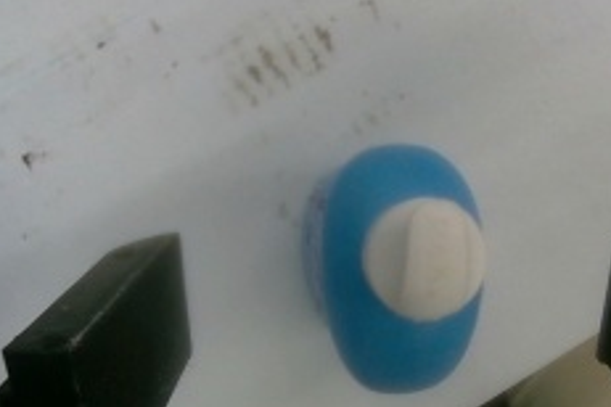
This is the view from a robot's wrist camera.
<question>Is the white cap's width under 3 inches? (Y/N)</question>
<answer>Y</answer>
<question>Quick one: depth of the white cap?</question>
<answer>approximately 5.7 inches</answer>
